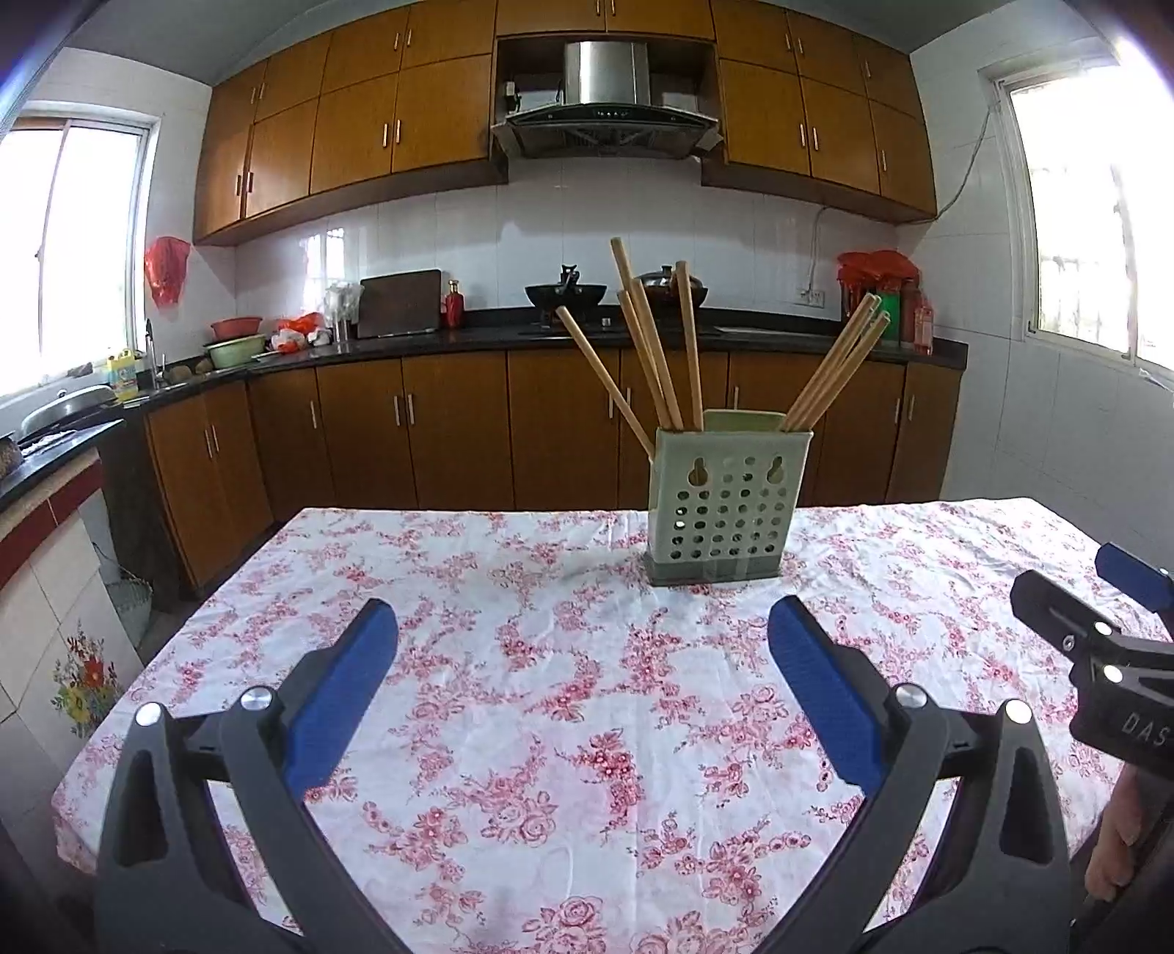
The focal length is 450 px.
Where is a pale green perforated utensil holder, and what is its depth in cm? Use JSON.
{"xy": [723, 488], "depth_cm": 34.5}
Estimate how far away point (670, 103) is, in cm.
150.8
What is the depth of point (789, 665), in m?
0.099
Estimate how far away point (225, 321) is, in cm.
155.0
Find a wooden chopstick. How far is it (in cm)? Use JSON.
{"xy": [572, 326], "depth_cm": 27.5}
